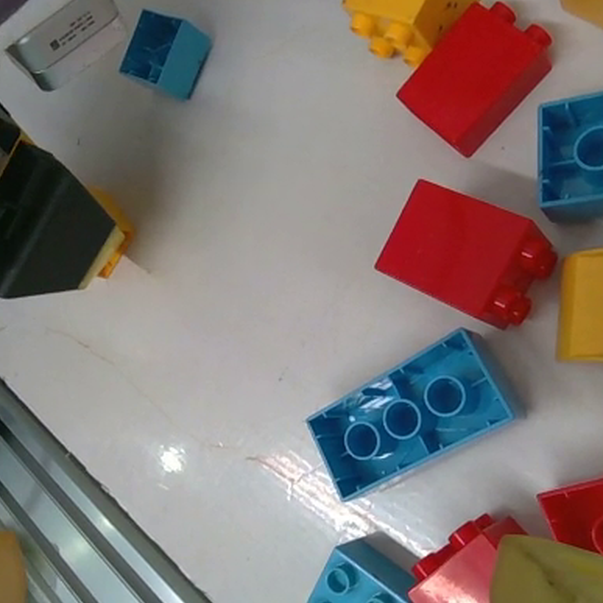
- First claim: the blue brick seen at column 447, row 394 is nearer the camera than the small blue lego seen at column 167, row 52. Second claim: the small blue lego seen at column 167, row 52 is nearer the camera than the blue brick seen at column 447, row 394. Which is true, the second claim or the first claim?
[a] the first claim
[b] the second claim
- a
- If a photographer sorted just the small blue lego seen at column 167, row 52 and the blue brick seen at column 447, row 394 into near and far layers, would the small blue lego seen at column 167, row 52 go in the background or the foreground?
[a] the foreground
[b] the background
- b
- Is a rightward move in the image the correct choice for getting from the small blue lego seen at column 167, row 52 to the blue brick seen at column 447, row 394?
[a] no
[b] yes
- b
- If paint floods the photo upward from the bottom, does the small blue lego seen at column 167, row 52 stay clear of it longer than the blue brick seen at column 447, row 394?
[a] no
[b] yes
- b
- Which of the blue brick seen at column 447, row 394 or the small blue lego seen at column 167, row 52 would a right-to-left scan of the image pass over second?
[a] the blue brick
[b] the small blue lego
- b
